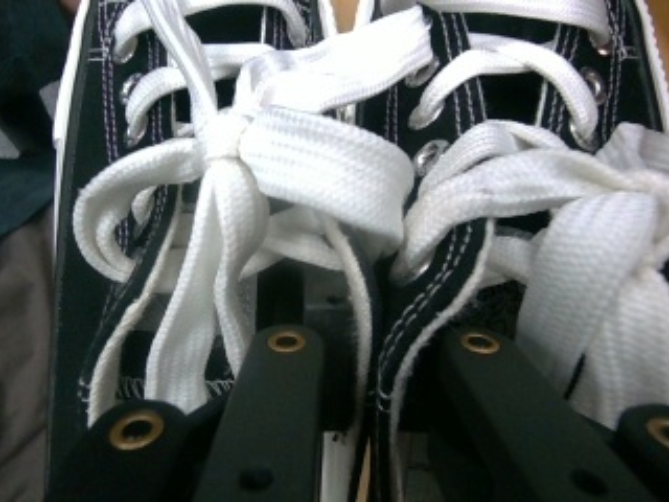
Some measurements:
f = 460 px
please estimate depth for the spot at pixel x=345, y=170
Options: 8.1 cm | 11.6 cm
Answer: 8.1 cm
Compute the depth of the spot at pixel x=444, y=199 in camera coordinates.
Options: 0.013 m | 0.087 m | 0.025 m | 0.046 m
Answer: 0.087 m
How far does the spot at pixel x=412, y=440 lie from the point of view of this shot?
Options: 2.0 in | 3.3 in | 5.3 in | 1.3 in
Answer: 3.3 in
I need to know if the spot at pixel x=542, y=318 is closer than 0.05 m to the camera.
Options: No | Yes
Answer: No
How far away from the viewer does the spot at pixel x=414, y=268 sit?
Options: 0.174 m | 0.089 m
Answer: 0.089 m
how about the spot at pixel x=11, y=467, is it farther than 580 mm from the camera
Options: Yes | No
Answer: No
